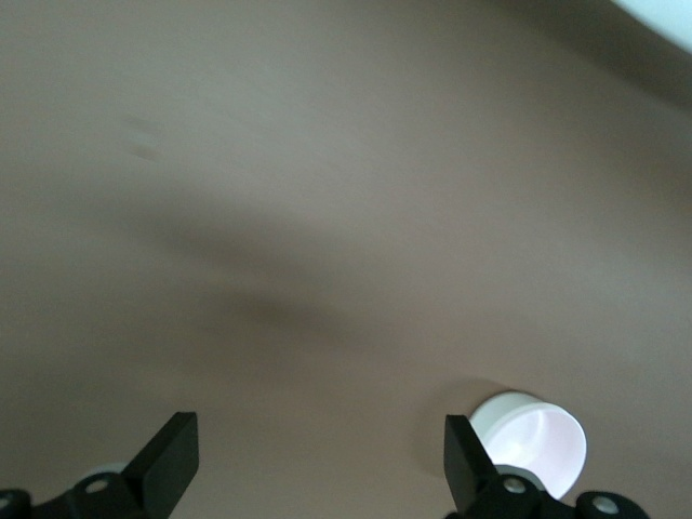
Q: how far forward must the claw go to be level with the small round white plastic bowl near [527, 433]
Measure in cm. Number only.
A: 25.3
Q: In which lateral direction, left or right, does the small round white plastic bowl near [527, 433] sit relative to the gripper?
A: right
